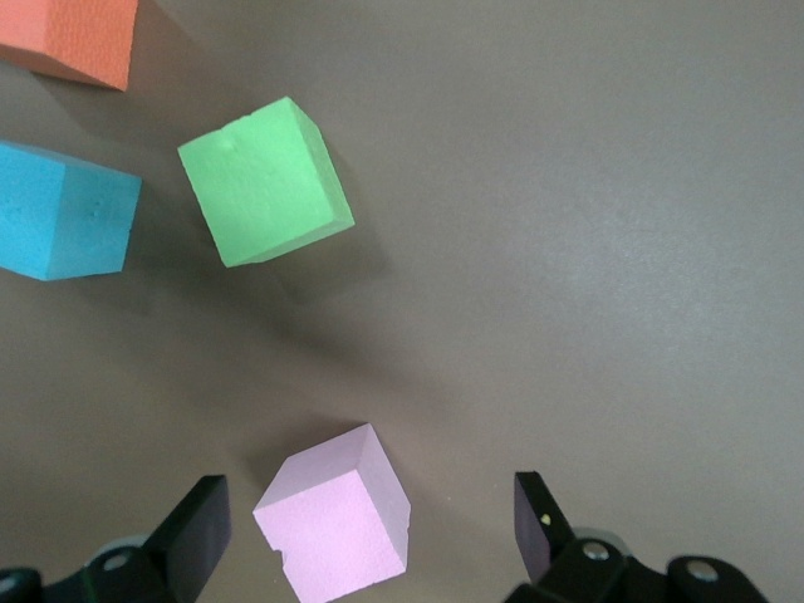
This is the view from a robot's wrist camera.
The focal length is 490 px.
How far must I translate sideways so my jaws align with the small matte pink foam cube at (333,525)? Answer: 0.9 inches to the left
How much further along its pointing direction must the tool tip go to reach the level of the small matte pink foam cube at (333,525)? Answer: 2.7 inches
